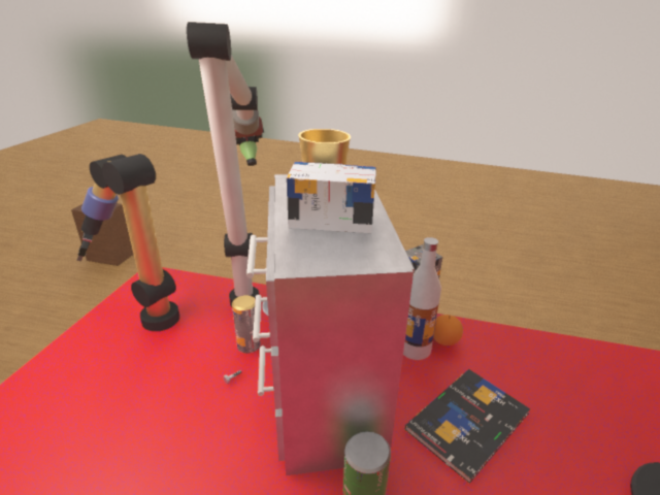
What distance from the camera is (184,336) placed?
1.100 meters

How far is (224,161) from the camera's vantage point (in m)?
0.935

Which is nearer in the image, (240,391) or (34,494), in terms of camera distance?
(34,494)

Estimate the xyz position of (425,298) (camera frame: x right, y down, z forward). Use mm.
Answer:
(207, 110, 938)

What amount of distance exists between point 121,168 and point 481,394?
0.870 m

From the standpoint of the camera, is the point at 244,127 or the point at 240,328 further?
the point at 244,127

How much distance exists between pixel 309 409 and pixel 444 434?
30.2 cm

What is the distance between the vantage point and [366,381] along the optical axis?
0.690 m

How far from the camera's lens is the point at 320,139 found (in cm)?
78.9

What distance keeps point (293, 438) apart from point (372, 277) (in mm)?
333

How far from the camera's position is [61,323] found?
100.48 inches

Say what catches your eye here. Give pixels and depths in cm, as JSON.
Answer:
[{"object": "book", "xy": [467, 423], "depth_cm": 85.6}, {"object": "bottle", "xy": [423, 304], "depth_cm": 94.7}, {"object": "can", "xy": [366, 464], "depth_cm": 68.1}, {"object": "box", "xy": [331, 197], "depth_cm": 66.5}]

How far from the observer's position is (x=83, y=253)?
119.7cm

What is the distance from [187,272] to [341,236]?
0.800 metres

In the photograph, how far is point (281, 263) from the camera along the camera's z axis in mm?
609

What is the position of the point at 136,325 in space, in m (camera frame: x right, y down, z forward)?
(-0.474, 0.192, 1.137)

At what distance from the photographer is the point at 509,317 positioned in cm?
260.1

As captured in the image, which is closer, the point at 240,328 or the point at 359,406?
the point at 359,406
